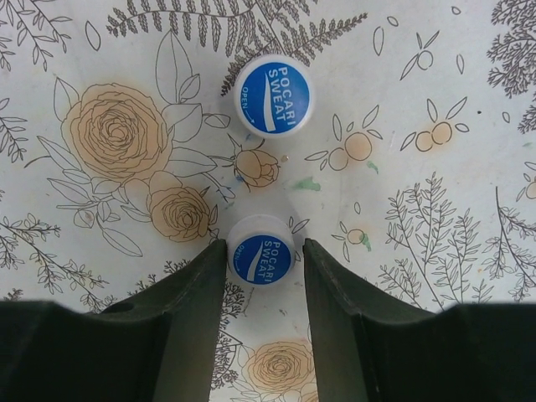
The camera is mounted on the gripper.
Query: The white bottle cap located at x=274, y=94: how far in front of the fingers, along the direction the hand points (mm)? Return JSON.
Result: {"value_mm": 22}
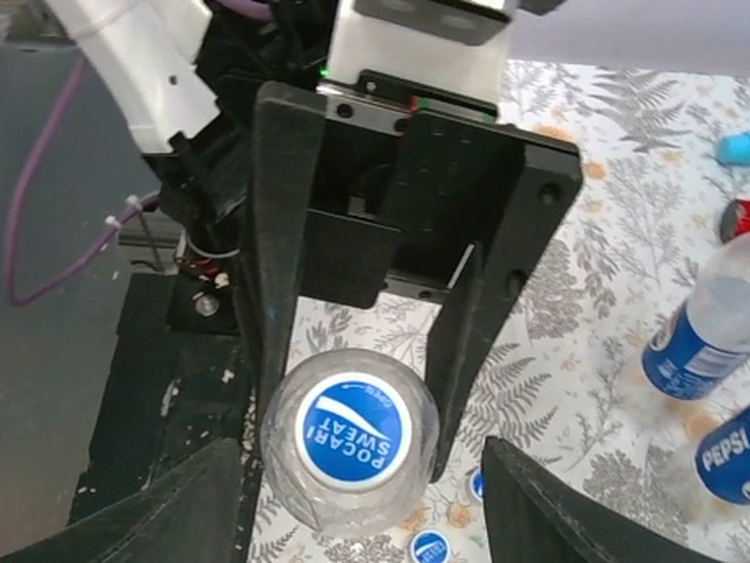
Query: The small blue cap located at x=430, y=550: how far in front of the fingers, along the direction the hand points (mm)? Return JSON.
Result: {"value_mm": 119}
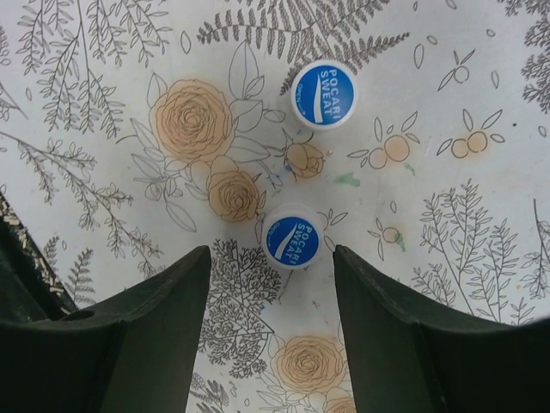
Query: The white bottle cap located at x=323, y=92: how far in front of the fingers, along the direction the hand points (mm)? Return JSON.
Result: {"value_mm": 47}
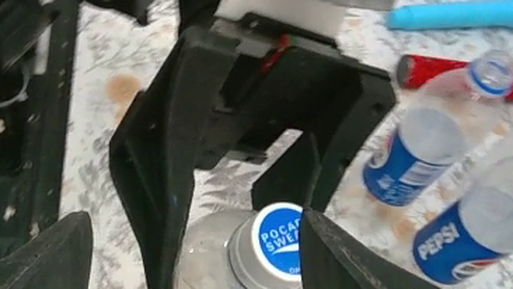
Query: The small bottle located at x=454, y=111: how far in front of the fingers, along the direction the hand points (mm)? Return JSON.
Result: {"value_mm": 201}
